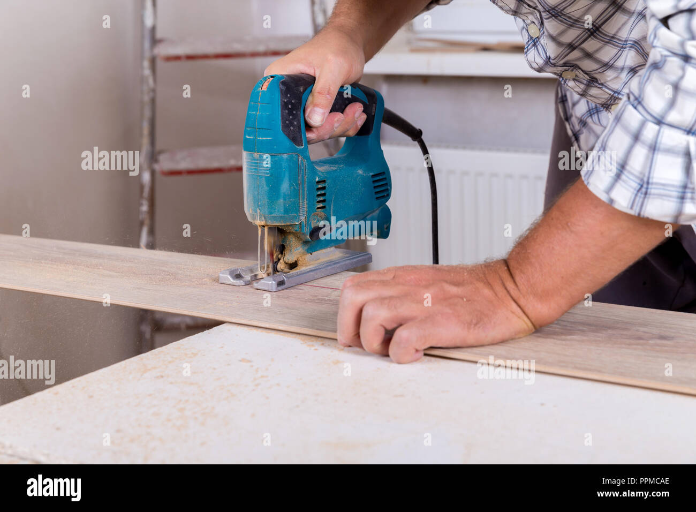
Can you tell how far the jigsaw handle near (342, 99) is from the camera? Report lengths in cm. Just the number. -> 107.4
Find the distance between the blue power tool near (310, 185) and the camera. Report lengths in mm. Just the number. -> 1031
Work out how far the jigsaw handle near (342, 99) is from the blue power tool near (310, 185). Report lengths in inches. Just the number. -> 4.1
